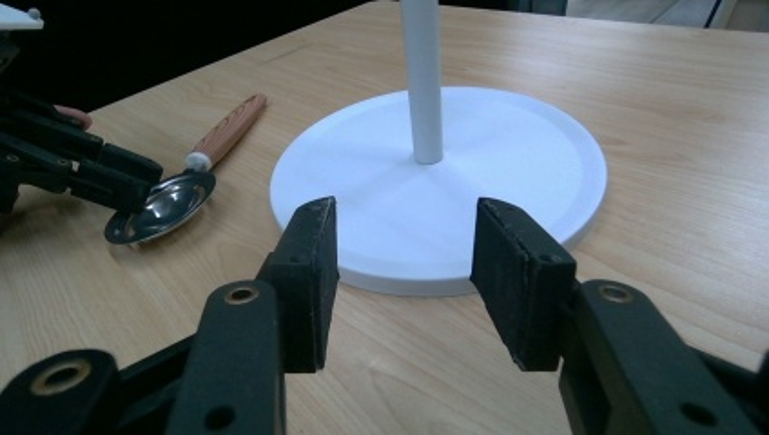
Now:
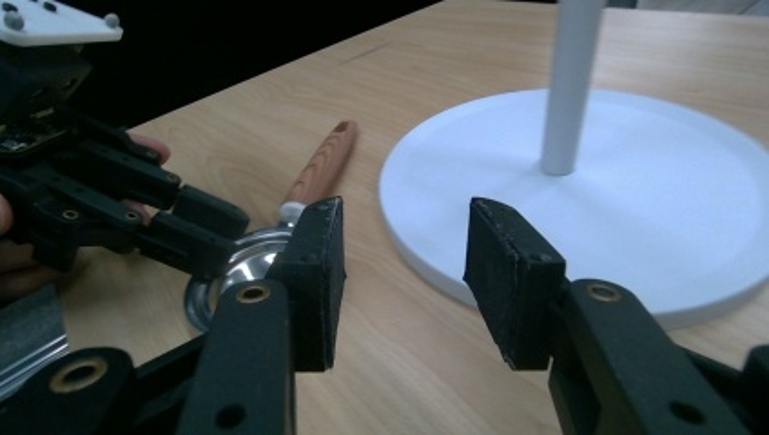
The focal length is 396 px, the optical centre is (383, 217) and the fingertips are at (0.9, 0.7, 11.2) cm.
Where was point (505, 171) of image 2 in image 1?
[384, 161]
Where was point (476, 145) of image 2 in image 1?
[364, 139]
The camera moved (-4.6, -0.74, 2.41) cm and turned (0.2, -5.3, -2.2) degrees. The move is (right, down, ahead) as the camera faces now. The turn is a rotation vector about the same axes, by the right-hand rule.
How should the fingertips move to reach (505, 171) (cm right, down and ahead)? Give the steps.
In image 1: (384, 161)
Lens distortion: small
With the camera's turn undone = (384, 161) rotated by (-0.2, 5.3, 2.2) degrees = (423, 163)
Parallax in x = 423 − 505 = -82 px
Pixels from centre = 423 − 383 = 40 px
Depth = (focal length × move right − pixels from centre × move ahead) / parallax = (396 × (-4.6) − 40 × 2.41) / (-82) = (-1821.6 − 96.4) / (-82) = -1918 / (-82) = 23.4 cm
Right of the camera = (x − centre x) × depth / focal length = (505 − 383) × 23.4 / 396 = 7.2 cm
Down from the camera = (y − centre y) × depth / focal length = (171 − 217) × 23.4 / 396 = -2.7 cm
Offset = (right, down, depth) − fingertips = (7.2, -2.7, 23.4) − (0.9, 0.7, 11.2) = (6.3, -3.4, 12.2) cm
Would closing now pinch that exact spot? no
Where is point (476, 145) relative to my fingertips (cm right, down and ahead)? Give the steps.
In image 1: (364, 139)
Lens distortion: small
With the camera's turn undone = (364, 139) rotated by (-0.2, 5.3, 2.2) degrees = (404, 140)
Parallax in x = 404 − 476 = -72 px
Pixels from centre = 404 − 383 = 21 px
Depth = (focal length × move right − pixels from centre × move ahead) / parallax = (396 × (-4.6) − 21 × 2.41) / (-72) = (-1821.6 − 50.61) / (-72) = -1872.21 / (-72) = 26.0 cm
Right of the camera = (x − centre x) × depth / focal length = (476 − 383) × 26.0 / 396 = 6.1 cm
Down from the camera = (y − centre y) × depth / focal length = (145 − 217) × 26.0 / 396 = -4.7 cm
Offset = (right, down, depth) − fingertips = (6.1, -4.7, 26.0) − (0.9, 0.7, 11.2) = (5.2, -5.4, 14.8) cm
Would closing now pinch that exact spot? no
